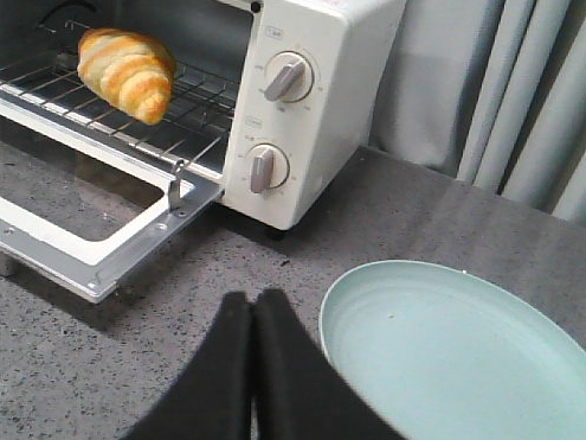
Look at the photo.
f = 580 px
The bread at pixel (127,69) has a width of 6.6 centimeters.
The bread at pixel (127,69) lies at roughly 48.1 centimeters from the camera.
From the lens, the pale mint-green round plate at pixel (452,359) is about 41.2 centimeters away.
